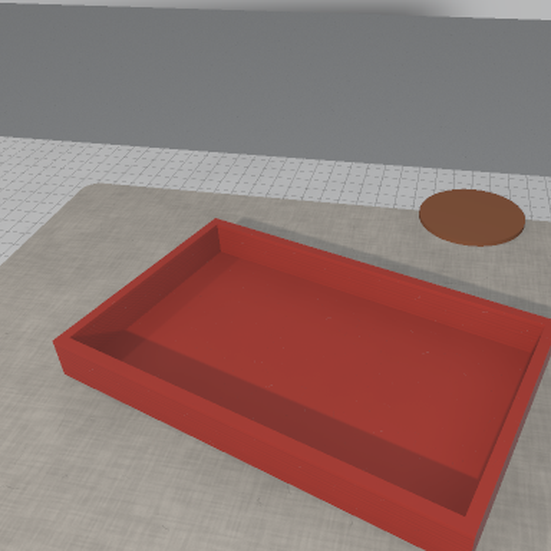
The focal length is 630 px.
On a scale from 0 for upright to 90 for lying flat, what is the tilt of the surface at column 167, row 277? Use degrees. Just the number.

0

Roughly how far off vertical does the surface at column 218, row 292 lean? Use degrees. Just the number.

90

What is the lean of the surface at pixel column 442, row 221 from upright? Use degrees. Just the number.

90

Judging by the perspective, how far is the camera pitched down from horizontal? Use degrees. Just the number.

36

